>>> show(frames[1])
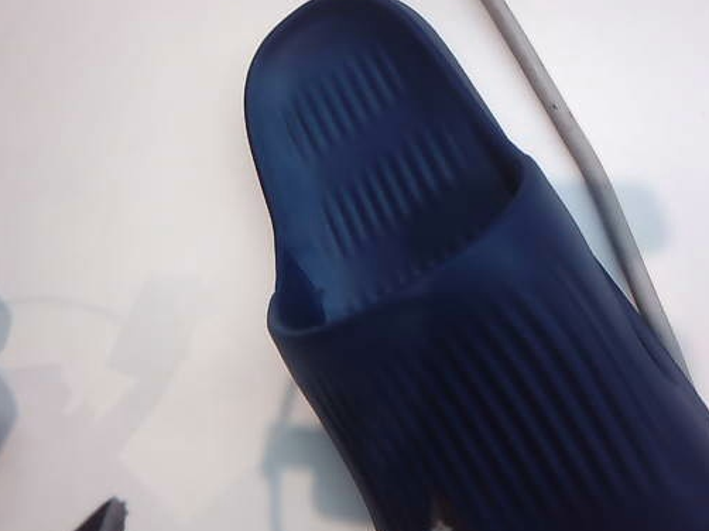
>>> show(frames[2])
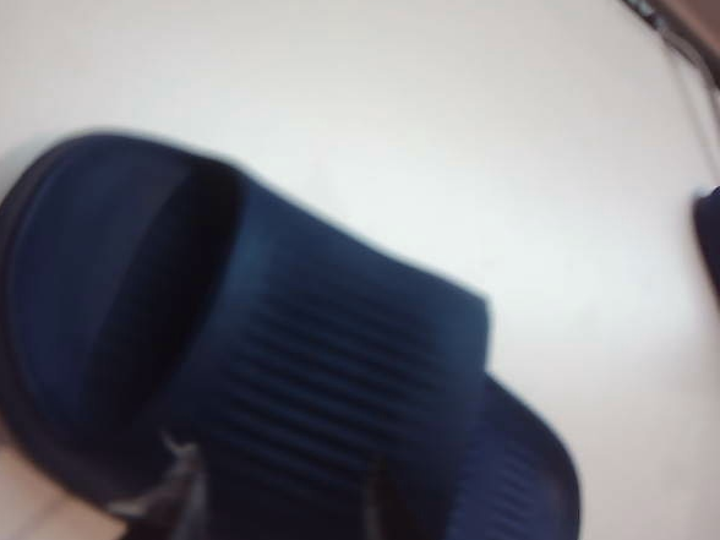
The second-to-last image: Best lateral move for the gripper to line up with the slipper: right.
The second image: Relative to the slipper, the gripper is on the right.
